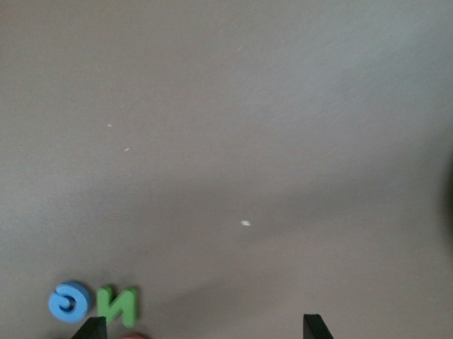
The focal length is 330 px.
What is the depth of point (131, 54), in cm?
24.3
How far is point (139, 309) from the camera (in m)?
0.274
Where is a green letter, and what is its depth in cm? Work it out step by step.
Location: (109, 308)
Endpoints: (97, 307), (136, 307)
Size in pixels = 136 − 97 = 39 px
Physical size ≈ 3.1 cm
Depth = focal length × physical size ÷ size in pixels = 330 × 3.1 ÷ 39 = 26.2 cm
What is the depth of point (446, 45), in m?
0.240
